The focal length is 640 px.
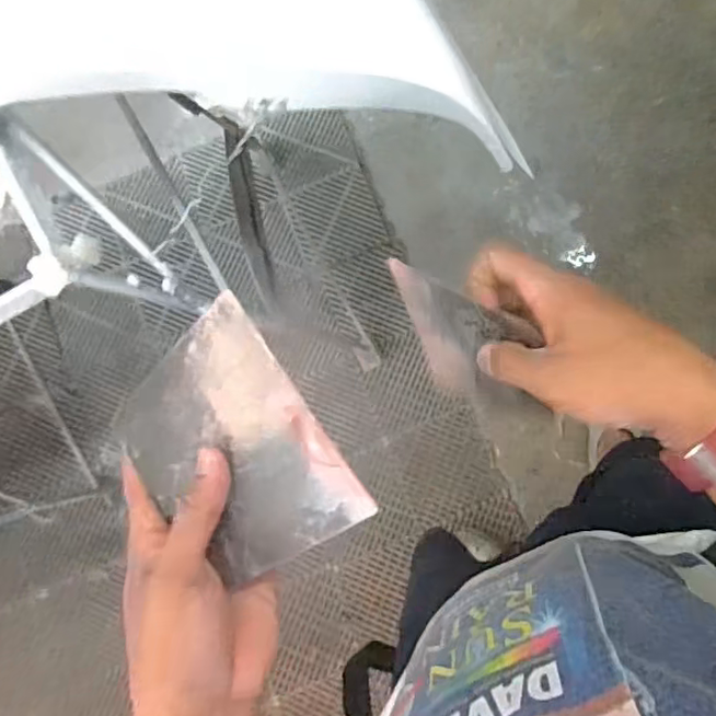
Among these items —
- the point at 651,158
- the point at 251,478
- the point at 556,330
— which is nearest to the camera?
the point at 556,330

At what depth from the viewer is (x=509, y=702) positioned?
1.091 feet

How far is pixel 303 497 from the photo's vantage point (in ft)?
1.222

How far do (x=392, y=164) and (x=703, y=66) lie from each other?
76.2 cm

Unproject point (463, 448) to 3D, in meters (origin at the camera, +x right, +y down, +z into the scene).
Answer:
(0.239, 0.183, 1.396)

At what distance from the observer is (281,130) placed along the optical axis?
1.419m

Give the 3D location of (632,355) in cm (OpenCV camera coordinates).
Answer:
(13.9, -0.2, 30.7)

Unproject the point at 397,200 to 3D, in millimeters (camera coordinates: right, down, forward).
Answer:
(106, -386, 1519)

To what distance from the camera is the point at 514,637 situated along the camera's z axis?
0.370 metres

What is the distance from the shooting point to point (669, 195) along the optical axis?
1.298m

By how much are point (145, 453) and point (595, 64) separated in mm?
1329

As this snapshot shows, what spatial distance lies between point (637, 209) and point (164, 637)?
4.186ft

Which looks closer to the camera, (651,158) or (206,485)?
(206,485)

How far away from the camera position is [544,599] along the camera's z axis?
0.383 meters

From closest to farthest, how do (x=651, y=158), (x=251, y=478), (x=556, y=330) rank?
(x=556, y=330), (x=251, y=478), (x=651, y=158)

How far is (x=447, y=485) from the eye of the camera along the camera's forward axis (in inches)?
55.24

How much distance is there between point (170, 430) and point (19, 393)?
137.5cm

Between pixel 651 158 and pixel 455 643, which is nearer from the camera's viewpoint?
pixel 455 643

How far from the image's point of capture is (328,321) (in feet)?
4.779

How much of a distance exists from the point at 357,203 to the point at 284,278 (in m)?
0.232

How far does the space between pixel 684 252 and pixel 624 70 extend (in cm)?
45.3

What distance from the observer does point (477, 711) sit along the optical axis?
1.120ft
